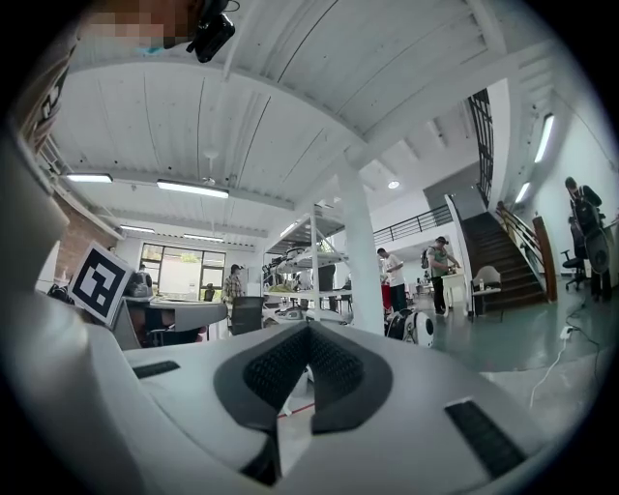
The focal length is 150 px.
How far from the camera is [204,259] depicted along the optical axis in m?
4.703

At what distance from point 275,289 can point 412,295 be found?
469.9 centimetres

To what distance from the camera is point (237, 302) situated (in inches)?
71.06

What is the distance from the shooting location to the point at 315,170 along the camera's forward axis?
2034 mm

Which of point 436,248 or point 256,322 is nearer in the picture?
point 256,322

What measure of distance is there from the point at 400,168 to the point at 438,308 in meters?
5.461

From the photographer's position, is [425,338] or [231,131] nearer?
[425,338]

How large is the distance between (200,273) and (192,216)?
8.188ft

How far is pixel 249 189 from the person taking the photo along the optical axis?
7.687ft

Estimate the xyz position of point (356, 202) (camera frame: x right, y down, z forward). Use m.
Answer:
(0.531, -0.489, 1.537)

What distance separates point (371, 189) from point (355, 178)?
4730 millimetres

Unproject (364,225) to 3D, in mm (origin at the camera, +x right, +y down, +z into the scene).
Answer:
(587, -220, 1476)

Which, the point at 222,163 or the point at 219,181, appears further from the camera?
the point at 219,181

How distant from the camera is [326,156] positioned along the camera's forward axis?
177.9cm

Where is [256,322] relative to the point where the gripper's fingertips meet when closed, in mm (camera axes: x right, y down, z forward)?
(-762, 1077, 1853)

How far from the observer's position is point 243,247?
5354mm

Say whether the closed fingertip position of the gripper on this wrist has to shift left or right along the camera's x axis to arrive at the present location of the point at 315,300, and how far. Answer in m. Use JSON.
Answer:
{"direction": "right", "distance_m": 0.069}

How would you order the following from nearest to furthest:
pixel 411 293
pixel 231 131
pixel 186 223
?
pixel 231 131 → pixel 186 223 → pixel 411 293

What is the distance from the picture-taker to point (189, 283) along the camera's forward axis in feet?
13.582

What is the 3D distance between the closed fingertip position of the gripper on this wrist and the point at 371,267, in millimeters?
1428

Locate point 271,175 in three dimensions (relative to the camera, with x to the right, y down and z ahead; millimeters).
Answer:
(-571, -1091, 2071)

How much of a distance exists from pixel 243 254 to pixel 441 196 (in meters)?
7.882

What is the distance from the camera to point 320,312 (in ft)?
4.281

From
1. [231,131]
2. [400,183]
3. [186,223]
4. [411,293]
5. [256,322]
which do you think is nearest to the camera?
[231,131]

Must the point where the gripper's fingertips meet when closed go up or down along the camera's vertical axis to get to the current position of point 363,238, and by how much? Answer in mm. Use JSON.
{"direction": "up", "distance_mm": 137}

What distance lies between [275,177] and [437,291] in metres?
3.377

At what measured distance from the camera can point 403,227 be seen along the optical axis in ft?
17.623
